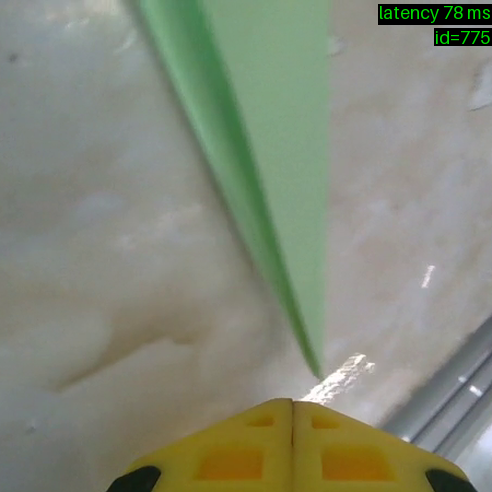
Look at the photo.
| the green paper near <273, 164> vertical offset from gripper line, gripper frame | 5.5 cm up |
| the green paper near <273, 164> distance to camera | 7.4 cm |
